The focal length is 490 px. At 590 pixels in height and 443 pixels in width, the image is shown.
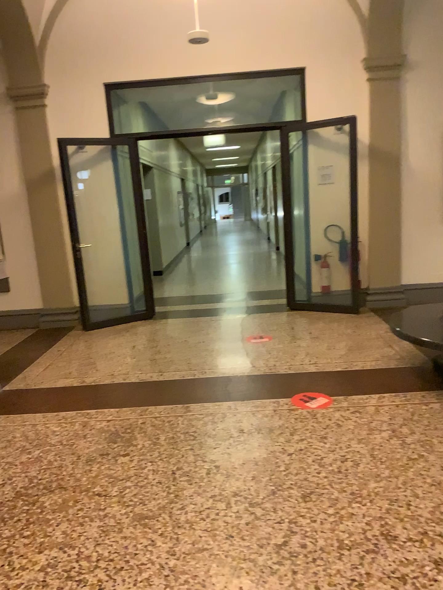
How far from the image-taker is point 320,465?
270cm

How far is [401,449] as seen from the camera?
9.20 ft

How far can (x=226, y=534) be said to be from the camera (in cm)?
219

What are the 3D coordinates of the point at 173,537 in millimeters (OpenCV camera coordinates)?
(-213, 1118, 2201)

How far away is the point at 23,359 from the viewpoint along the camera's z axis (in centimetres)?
497

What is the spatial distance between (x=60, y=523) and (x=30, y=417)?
1.40m

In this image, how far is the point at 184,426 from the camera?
3293 millimetres

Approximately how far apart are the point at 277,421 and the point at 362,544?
4.03ft

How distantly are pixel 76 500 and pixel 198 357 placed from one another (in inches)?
88.7

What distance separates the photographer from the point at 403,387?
3658 millimetres

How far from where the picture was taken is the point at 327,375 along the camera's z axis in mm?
3994

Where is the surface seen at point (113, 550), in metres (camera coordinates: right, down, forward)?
(-0.47, 1.15, 2.14)

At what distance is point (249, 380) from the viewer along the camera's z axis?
4016 millimetres

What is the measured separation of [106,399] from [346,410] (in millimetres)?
1820

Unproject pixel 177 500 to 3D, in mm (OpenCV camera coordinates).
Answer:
(-216, 1069, 2471)

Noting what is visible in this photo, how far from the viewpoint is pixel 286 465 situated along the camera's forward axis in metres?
2.73

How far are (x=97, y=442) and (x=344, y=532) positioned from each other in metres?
1.66
